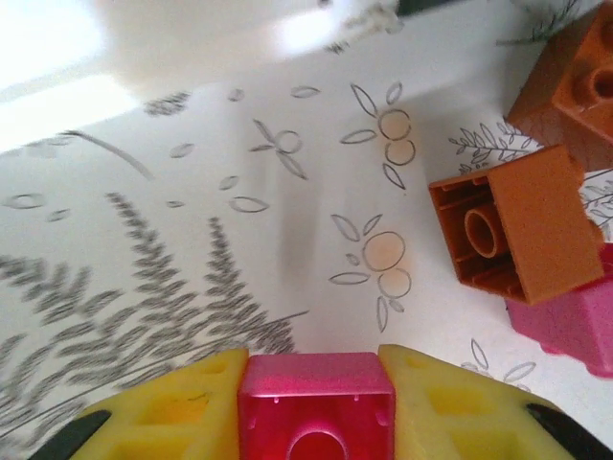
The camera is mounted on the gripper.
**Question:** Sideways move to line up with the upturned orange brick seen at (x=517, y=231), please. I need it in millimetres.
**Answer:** Right: 43mm.

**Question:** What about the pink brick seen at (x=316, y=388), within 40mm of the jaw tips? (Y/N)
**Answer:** Y.

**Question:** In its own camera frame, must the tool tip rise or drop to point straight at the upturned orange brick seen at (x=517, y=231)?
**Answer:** Up.

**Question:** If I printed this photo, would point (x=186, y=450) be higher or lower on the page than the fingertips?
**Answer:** Lower.

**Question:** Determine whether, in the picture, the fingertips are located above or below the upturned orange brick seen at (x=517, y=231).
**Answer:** Below.

